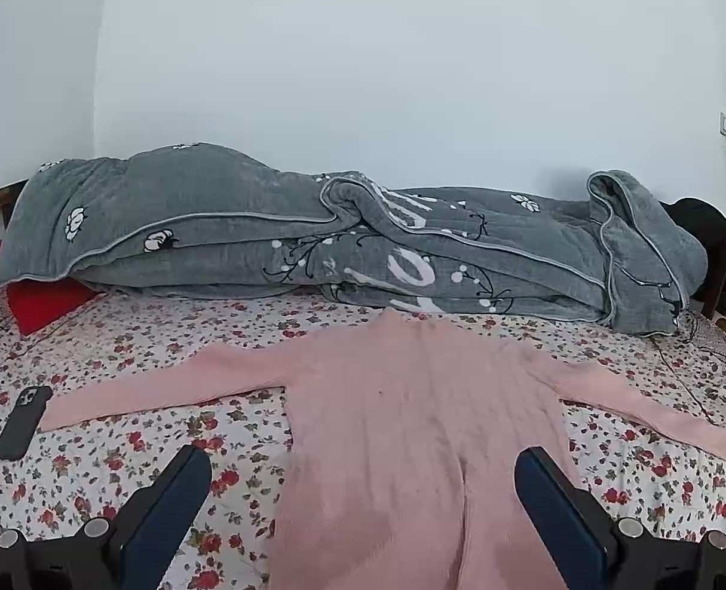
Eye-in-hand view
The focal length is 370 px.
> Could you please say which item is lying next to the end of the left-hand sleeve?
A dark phone
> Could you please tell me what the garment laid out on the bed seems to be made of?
It seems to be made of a soft, ribbed knit fabric.
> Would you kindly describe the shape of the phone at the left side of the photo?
It is a flat rectangle with rounded corners.
> I'd like the distance from the camera to the pink knitted sweater at (417, 432).
40.6cm
> The pink knitted sweater at (417, 432) is how far from the floral bedsheet at (142, 444)?
33.4cm
> What's the range from the camera to the floral bedsheet at (142, 444)?
35.4cm
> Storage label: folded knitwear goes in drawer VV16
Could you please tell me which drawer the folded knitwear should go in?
Drawer VV16
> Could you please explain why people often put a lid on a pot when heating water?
A lid keeps the heat in, so the water boils sooner.
